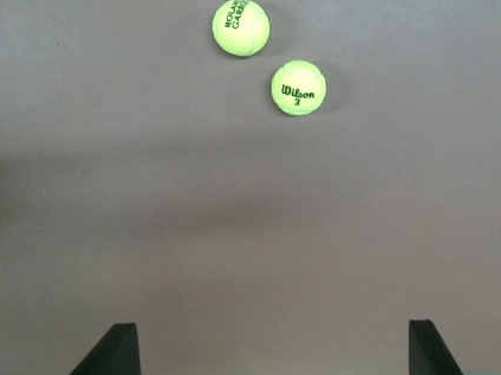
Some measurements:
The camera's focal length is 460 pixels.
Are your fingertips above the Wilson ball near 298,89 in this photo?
No.
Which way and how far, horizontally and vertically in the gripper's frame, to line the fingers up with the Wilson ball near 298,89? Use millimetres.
Right: 8 mm / up: 101 mm.
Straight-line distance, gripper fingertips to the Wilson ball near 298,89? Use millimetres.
411 mm.
